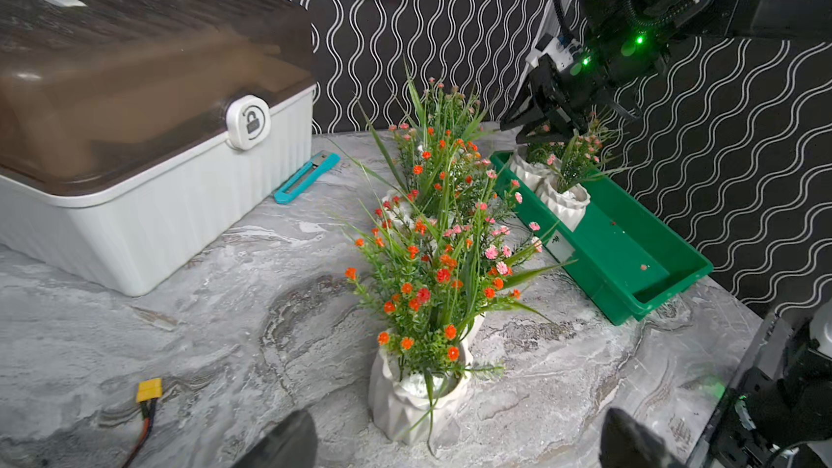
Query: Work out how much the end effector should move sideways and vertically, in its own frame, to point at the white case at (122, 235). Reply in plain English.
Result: Aligning the claw with the white case at (122, 235) in the gripper frame takes 287 mm to the left and 31 mm down.
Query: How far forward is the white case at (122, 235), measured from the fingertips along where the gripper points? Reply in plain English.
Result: The approach-axis offset between the TCP and the white case is 190 mm.
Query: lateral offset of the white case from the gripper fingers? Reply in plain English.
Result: For the fingers to line up with the white case, the hand should shift 287 mm to the left.
